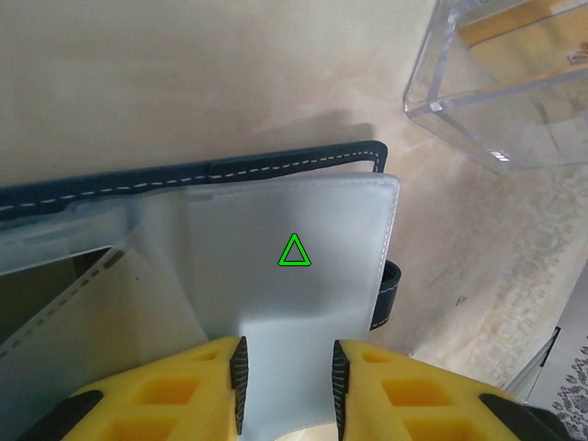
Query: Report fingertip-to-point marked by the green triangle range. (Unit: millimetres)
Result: 29
